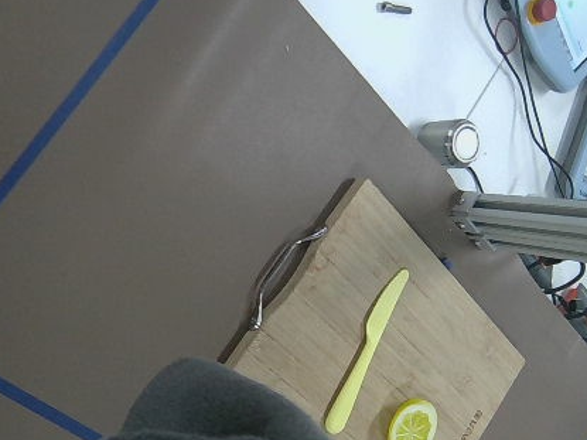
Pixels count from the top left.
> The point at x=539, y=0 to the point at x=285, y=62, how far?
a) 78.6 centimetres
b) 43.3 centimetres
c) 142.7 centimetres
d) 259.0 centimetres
b
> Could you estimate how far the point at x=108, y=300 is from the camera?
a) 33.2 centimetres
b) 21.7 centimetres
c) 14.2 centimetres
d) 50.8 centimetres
d
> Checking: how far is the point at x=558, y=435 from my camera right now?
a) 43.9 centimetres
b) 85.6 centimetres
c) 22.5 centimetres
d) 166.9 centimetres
b
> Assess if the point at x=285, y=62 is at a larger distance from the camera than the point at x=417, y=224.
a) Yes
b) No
b
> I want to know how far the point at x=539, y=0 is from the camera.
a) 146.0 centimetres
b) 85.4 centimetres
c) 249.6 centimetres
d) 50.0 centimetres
b
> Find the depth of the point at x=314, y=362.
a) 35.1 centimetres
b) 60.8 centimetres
b
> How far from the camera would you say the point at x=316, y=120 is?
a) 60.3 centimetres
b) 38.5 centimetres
a
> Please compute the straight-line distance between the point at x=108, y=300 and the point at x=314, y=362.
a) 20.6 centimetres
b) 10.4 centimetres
a
